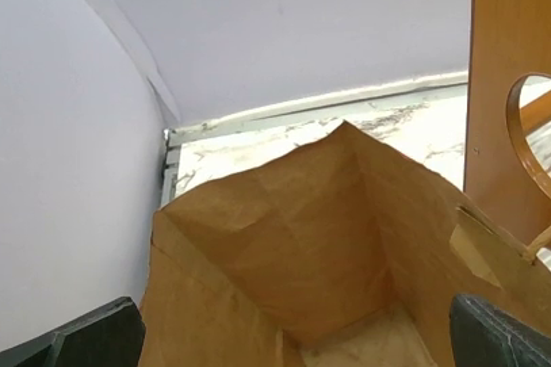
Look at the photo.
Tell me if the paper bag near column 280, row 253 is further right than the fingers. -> no
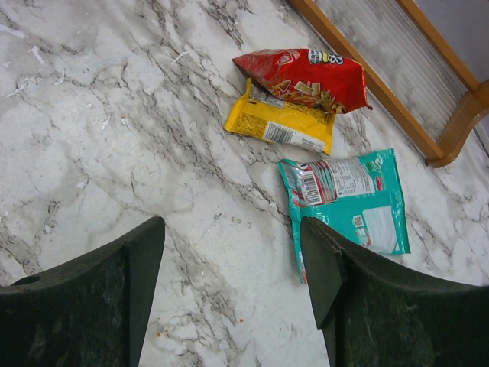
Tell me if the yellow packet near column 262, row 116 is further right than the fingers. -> yes
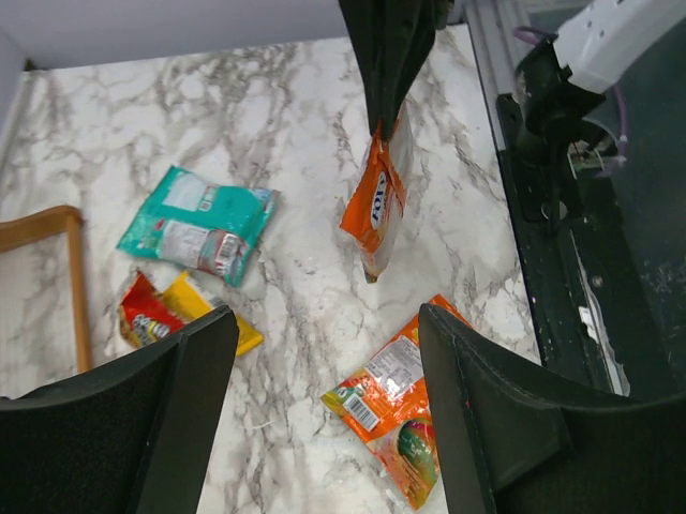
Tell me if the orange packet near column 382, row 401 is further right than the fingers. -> yes
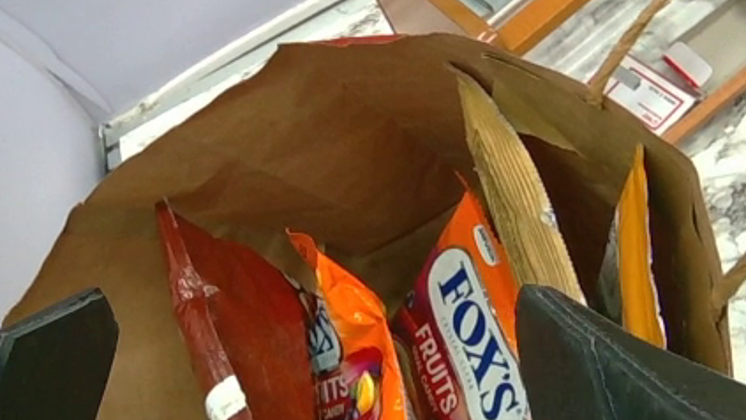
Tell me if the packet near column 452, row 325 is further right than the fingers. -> yes
